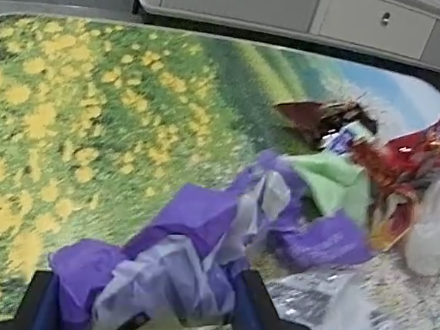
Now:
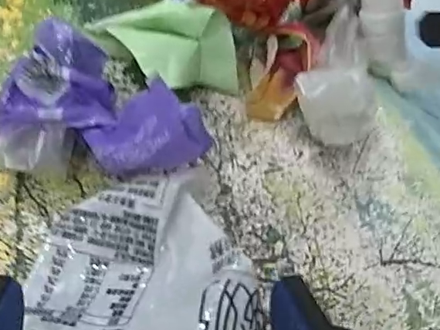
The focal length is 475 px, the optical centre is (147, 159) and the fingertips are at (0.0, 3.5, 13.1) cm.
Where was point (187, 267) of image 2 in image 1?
[349, 326]
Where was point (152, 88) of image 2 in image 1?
[337, 216]
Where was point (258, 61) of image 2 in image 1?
[379, 209]
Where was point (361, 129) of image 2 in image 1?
out of view
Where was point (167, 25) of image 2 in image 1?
[329, 172]
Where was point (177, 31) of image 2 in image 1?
[335, 178]
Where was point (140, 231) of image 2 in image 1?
[318, 302]
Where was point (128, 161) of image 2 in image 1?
[319, 258]
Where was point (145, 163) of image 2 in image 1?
[329, 261]
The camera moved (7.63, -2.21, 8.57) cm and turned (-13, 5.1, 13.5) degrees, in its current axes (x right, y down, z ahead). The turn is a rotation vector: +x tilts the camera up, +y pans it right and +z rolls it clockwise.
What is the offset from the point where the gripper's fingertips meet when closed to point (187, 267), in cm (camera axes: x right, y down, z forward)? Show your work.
In image 1: (349, 326)
Lens distortion: too large to triangulate
Depth: about 12.5 cm
Right of the camera = (x - centre x) * depth / focal length = (187 - 147) * 12.5 / 475 = 1.1 cm
Down from the camera = (y - centre y) * depth / focal length = (267 - 159) * 12.5 / 475 = 2.8 cm
Offset = (right, down, depth) - fingertips = (1.1, 2.8, 12.5) - (0.0, 3.5, 13.1) = (1.1, -0.7, -0.6) cm
If I closed now, would that point be between the fingertips? yes
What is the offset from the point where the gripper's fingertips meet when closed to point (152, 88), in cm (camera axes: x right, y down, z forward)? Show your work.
In image 1: (337, 216)
Lens distortion: too large to triangulate
Depth: about 15.9 cm
Right of the camera = (x - centre x) * depth / focal length = (152 - 147) * 15.9 / 475 = 0.2 cm
Down from the camera = (y - centre y) * depth / focal length = (88 - 159) * 15.9 / 475 = -2.4 cm
Offset = (right, down, depth) - fingertips = (0.2, -2.4, 15.9) - (0.0, 3.5, 13.1) = (0.2, -5.9, 2.8) cm
If I closed now, would that point be between the fingertips? no
